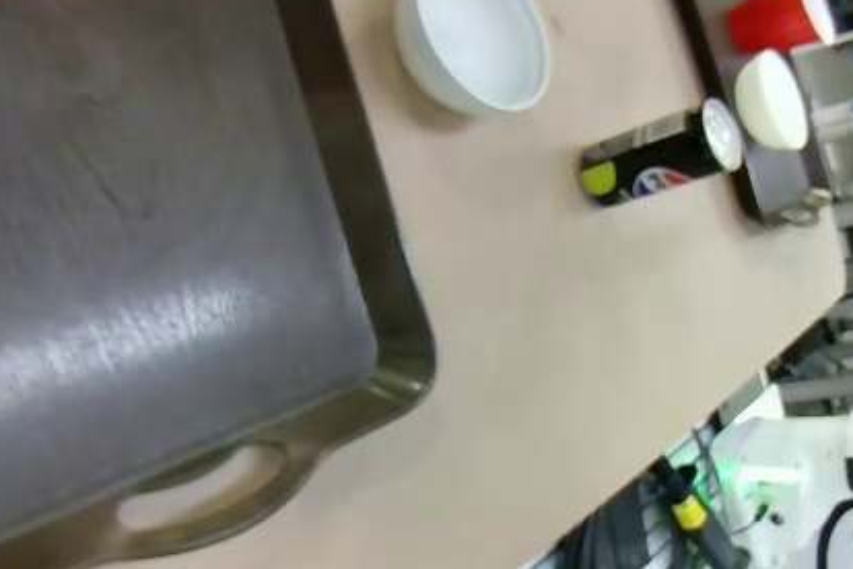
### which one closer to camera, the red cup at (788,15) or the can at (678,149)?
can

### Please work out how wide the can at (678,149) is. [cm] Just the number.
4.7

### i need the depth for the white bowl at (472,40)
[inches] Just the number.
18.5

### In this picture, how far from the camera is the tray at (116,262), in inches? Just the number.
11.6

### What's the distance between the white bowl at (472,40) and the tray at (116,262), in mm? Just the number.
287

